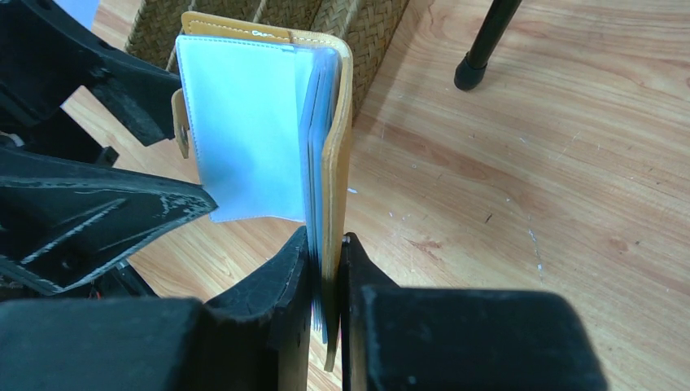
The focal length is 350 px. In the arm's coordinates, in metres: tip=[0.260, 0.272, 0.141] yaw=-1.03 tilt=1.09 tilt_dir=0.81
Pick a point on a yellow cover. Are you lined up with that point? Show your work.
Yellow cover: pixel (331, 164)
Where the gripper would land if lowered vertically: (413, 239)
Error right in the image ≈ 0.031 m (measured in the arm's xy plane; from this camera angle, the point appears left of the landing spot)
Error up in the image ≈ 0.017 m
Image right, in the arm's axes = (cos(yaw), sin(yaw)) = (cos(-1.03), sin(-1.03)) = (0.515, -0.857)
Image up, in the arm's axes = (-sin(yaw), cos(yaw)) = (0.857, 0.515)
Move = error right × image right + error up × image up = 0.031 × (0.515, -0.857) + 0.017 × (0.857, 0.515) = (0.031, -0.018) m
Goal = tip + move = (0.260, 0.272) + (0.031, -0.018) = (0.291, 0.254) m
Length of the move = √(0.031² + (-0.018)²) = 0.036 m
Lined up (within 0.02 m)? 0.036 ≥ 0.02, so no
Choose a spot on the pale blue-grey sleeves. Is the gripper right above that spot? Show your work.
Pale blue-grey sleeves: pixel (245, 130)
Where the gripper would land if lowered vertically: (413, 239)
Error right in the image ≈ -0.037 m
Error up in the image ≈ 0.049 m
Image right, in the arm's axes = (cos(yaw), sin(yaw)) = (cos(-1.03), sin(-1.03)) = (0.515, -0.857)
Image up, in the arm's axes = (-sin(yaw), cos(yaw)) = (0.857, 0.515)
Move = error right × image right + error up × image up = -0.037 × (0.515, -0.857) + 0.049 × (0.857, 0.515) = (0.023, 0.057) m
Goal = tip + move = (0.260, 0.272) + (0.023, 0.057) = (0.283, 0.329) m
Length of the move = √(0.023² + 0.057²) = 0.061 m
Lined up (within 0.02 m)? 0.061 ≥ 0.02, so no
